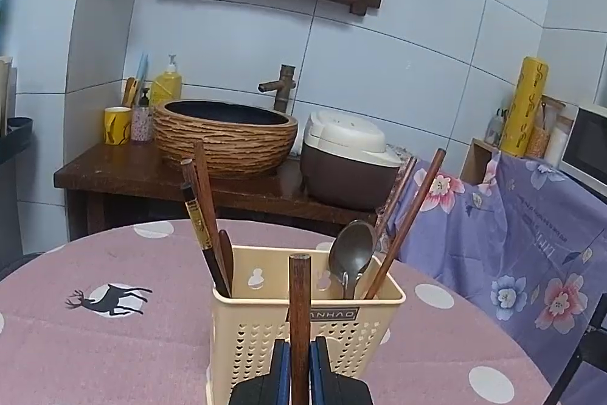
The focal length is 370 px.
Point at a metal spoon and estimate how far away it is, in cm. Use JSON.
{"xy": [353, 251], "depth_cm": 29.5}
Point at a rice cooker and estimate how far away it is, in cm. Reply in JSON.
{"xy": [348, 162], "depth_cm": 77.8}
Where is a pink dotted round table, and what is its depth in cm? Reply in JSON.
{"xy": [56, 382], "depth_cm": 29.6}
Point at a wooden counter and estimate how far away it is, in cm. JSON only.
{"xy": [172, 187], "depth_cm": 79.1}
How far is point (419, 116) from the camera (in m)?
1.226
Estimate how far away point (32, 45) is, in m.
0.621
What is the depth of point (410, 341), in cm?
47.7
